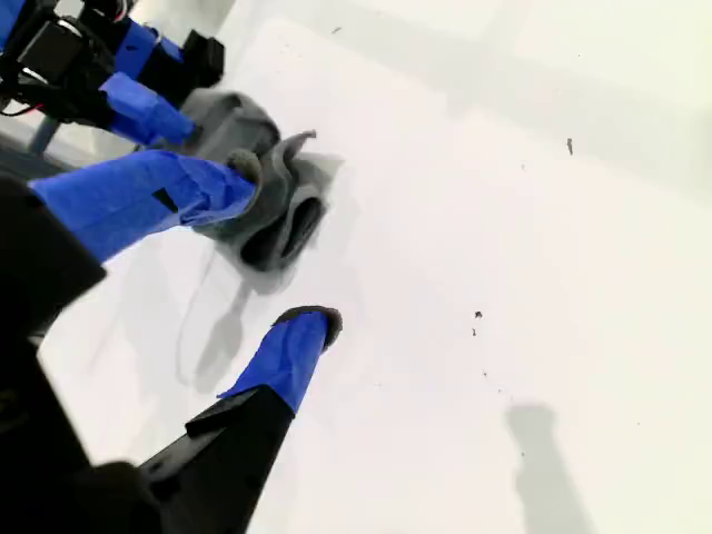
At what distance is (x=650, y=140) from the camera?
0.680 feet

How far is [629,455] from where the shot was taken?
179mm

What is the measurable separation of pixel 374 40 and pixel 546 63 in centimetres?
14.3

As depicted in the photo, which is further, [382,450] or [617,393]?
[382,450]

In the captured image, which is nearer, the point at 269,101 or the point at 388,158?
the point at 388,158

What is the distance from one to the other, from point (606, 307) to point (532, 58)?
0.136 m

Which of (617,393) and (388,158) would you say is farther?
(388,158)

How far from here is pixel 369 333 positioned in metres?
0.274

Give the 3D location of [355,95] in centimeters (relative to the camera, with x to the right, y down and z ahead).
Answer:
(-0.3, -11.9, 34.9)

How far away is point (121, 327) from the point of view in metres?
0.476

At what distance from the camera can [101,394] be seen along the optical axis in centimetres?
46.4

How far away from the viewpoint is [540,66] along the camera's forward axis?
9.98 inches

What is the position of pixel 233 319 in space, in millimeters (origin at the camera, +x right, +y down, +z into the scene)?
(-92, 39, 363)

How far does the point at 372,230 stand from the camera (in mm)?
297

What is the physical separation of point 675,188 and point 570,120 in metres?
0.059

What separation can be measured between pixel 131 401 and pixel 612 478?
0.375 meters

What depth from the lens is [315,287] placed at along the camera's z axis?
1.032 feet

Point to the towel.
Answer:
(267, 189)
